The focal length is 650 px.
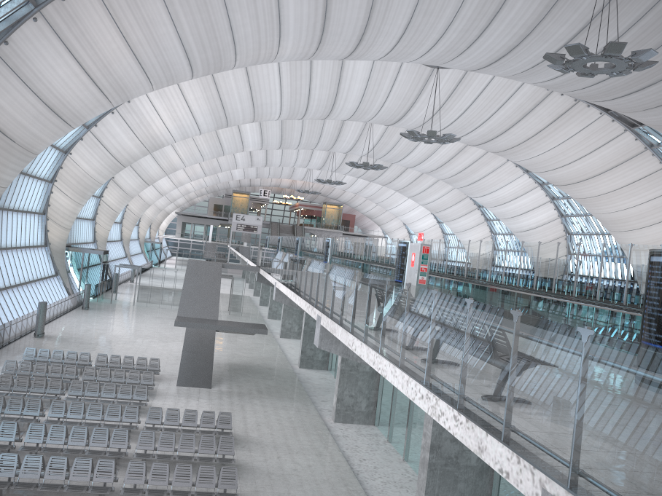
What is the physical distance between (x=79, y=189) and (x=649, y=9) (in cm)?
3663

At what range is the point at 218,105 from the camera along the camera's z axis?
1772 inches

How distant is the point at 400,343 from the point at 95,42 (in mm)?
22378

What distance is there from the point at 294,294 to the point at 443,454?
6210 mm

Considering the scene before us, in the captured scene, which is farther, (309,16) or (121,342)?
(121,342)

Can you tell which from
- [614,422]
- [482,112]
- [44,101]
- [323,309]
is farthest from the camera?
[482,112]

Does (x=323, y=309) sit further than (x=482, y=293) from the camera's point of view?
No

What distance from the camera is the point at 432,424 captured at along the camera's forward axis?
47.1 feet

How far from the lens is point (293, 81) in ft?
145

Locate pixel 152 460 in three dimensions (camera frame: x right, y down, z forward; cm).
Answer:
(-491, 584, 1771)

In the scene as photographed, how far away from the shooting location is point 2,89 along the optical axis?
82.8 feet

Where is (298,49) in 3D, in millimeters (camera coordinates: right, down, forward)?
(-1576, -9650, 31191)

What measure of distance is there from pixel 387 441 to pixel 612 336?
64.3 ft

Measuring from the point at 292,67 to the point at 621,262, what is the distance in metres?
32.6

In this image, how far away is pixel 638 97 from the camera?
3456cm

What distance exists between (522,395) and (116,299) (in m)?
52.3

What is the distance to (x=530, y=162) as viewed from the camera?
53.6 m

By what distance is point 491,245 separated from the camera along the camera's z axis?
20601 millimetres

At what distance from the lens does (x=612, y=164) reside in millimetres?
49554

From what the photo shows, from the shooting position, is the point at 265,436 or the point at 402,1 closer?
the point at 265,436

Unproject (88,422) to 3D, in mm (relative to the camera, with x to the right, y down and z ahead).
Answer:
(-7180, 5181, 19042)

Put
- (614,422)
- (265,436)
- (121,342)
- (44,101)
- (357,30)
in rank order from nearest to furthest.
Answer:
1. (614,422)
2. (265,436)
3. (44,101)
4. (357,30)
5. (121,342)

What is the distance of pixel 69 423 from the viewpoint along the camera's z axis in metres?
18.8
